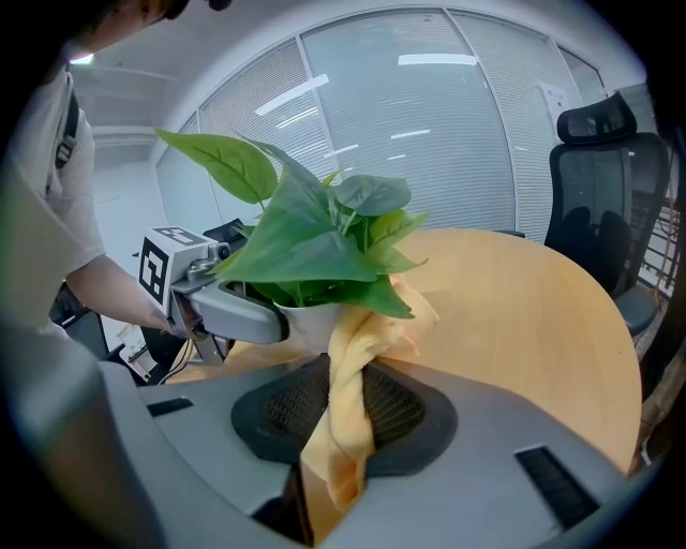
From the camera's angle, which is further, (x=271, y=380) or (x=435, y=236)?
(x=435, y=236)

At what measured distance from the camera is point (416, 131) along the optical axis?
712 millimetres

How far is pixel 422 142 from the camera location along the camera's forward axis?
2.398ft

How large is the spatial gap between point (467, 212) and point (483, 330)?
3.277ft

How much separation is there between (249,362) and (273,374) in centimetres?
19.1

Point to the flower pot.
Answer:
(310,316)

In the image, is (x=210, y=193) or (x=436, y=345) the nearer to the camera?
(x=436, y=345)

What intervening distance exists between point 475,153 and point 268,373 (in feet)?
4.16

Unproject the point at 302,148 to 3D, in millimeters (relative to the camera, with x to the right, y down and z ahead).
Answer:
(-274, -800, 869)

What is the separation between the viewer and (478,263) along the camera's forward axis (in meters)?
0.30

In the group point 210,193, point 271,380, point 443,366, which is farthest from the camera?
point 210,193

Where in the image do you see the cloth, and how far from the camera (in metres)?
(348, 365), 0.094 metres

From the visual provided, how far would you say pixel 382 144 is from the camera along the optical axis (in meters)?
0.78

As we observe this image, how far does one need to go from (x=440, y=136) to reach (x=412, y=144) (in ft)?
0.59

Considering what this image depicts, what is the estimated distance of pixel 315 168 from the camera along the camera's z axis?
0.91 m

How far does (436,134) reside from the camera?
69.2 centimetres

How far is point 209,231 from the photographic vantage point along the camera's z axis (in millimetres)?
1015

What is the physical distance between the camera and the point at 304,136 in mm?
836

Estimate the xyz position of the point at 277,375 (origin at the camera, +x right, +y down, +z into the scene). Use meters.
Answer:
(-0.034, 0.050, 0.069)
